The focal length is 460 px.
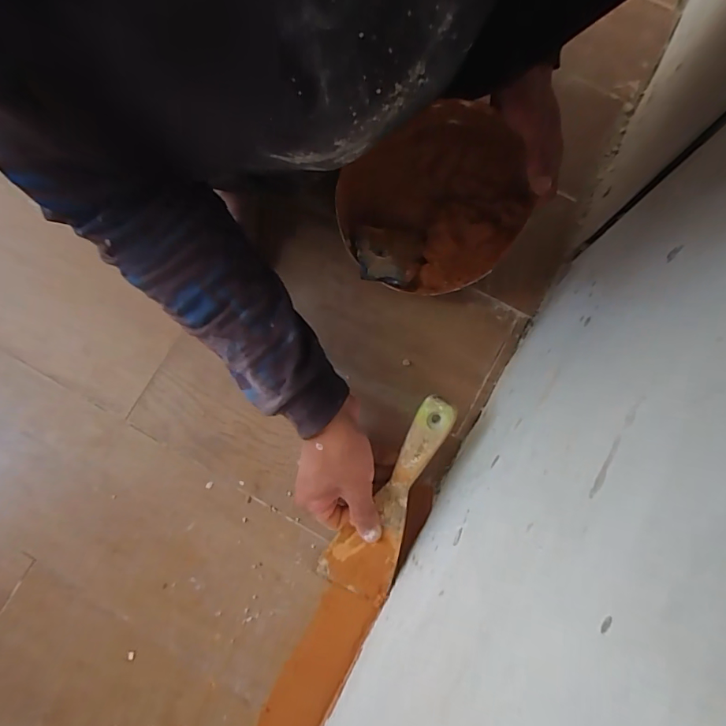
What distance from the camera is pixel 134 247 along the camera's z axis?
305 mm

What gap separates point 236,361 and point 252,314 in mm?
39

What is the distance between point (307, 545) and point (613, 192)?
0.464m

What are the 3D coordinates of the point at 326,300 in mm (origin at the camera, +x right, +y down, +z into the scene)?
(-39, -67, 495)

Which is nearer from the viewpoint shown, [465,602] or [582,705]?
[582,705]

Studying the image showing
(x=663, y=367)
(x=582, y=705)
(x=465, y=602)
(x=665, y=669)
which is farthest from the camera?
(x=465, y=602)

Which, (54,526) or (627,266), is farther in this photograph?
(54,526)

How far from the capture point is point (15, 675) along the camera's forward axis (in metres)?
0.415

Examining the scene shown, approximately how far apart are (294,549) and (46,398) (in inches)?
11.77

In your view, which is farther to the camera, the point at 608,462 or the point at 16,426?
the point at 16,426

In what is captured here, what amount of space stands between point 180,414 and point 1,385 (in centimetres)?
19.0

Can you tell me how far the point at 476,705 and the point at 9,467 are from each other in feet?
1.557

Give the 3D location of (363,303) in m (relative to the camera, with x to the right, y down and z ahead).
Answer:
(0.000, -0.064, 0.497)

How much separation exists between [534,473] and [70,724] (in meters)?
0.467

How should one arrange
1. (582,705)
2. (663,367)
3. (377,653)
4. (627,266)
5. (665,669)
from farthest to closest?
1. (377,653)
2. (627,266)
3. (663,367)
4. (582,705)
5. (665,669)

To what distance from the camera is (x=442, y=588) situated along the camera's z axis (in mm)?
305

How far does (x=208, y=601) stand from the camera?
0.428 meters

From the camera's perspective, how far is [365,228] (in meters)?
0.458

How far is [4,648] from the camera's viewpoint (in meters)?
0.417

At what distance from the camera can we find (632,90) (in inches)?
21.88

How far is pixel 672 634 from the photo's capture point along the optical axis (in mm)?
122

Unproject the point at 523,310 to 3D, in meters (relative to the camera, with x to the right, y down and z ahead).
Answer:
(0.171, -0.056, 0.494)

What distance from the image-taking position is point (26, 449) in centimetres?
45.4
